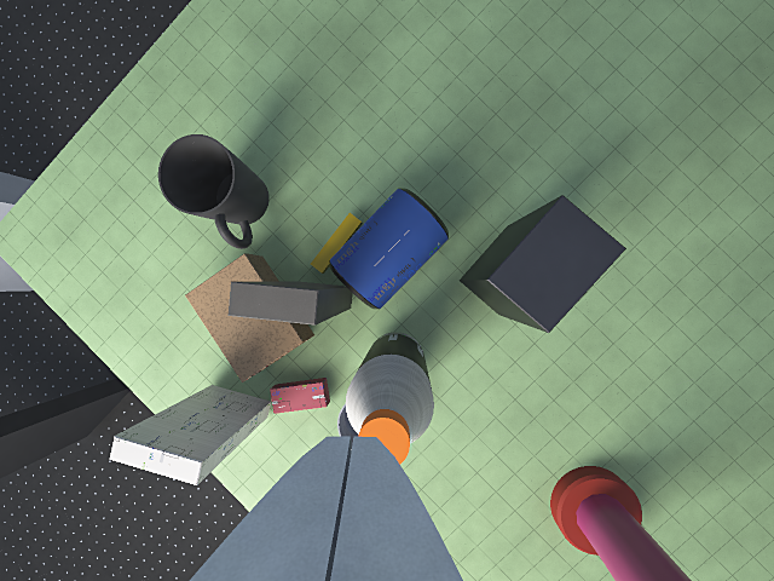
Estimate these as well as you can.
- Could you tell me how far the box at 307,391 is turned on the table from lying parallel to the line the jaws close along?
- 9°
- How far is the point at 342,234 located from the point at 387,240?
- 3.4 inches
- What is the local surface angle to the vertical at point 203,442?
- 0°
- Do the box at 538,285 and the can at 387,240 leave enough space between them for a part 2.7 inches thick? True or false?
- False
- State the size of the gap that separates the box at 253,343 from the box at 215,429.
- 1.2 inches
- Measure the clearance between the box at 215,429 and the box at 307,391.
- 0.3 inches
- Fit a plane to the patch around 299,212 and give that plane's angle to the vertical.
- 90°
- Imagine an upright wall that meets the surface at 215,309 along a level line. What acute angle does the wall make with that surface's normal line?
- 0°
